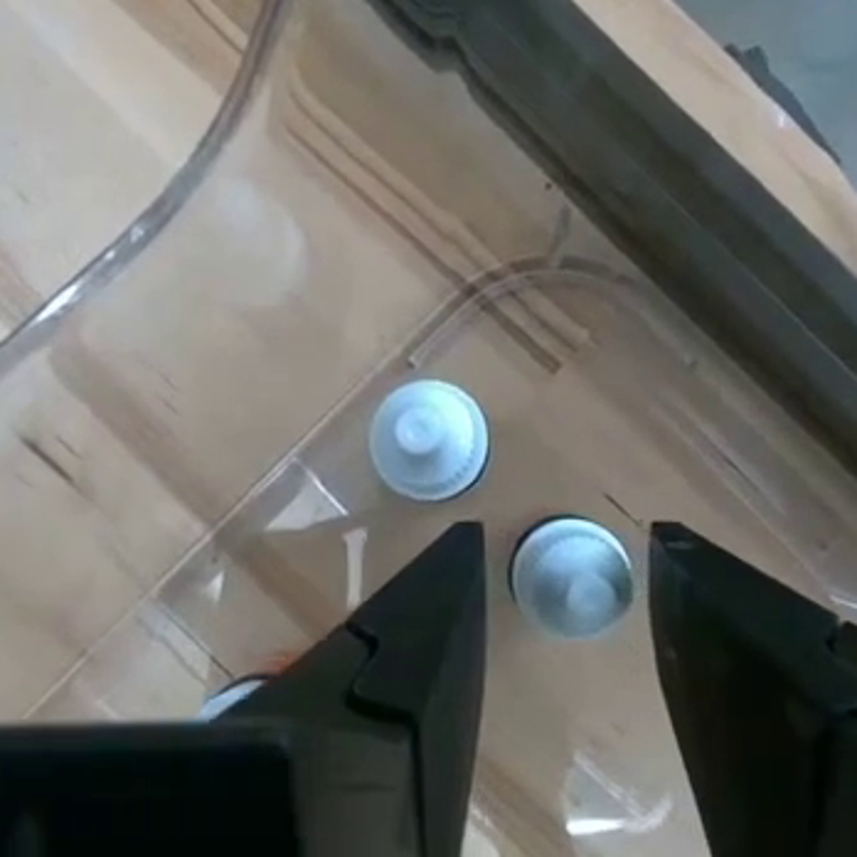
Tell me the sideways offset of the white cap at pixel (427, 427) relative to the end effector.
2.0 cm to the left
